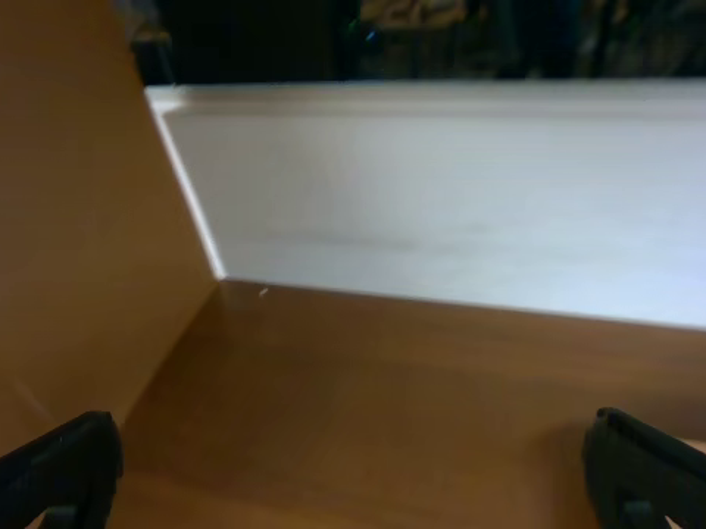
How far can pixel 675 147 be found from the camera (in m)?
0.619

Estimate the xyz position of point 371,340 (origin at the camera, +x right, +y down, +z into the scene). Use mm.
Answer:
(33, 134, 844)

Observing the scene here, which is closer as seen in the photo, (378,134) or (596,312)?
(378,134)

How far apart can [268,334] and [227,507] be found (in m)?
0.313

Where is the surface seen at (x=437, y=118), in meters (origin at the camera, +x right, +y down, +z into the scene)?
(0.121, -0.208, 0.678)

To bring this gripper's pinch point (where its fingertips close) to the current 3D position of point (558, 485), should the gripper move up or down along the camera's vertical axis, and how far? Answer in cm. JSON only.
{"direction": "down", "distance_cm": 25.6}

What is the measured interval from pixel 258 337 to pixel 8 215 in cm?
43.2

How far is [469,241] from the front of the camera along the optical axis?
79.1 centimetres

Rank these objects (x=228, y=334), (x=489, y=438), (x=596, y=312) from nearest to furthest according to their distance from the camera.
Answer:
1. (x=489, y=438)
2. (x=596, y=312)
3. (x=228, y=334)

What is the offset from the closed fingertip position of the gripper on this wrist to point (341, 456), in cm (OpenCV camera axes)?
(-1.6, 23.9, 58.2)

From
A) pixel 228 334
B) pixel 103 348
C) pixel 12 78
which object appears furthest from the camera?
pixel 228 334

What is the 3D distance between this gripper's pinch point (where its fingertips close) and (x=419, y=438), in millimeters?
637

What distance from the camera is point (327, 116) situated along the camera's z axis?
72.0 cm

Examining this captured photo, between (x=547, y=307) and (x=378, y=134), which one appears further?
(x=547, y=307)

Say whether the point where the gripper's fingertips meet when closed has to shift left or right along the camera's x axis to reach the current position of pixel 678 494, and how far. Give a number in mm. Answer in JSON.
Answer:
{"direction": "right", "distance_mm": 47}

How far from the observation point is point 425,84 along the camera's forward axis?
67.1 cm

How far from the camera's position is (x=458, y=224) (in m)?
0.777

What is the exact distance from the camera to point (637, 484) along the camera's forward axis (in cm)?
7.8

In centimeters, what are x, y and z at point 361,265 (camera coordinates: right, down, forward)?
(1.5, 0.1, 88.4)

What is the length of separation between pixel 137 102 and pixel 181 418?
510mm

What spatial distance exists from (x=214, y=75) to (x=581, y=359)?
2.606 feet

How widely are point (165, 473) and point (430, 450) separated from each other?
37.8 centimetres

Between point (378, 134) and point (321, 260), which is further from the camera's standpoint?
point (321, 260)

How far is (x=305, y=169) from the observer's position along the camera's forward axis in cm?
78.7

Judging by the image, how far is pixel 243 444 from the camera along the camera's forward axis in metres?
0.705

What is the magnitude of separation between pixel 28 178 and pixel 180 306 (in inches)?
14.54

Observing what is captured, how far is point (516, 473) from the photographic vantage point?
63.2cm
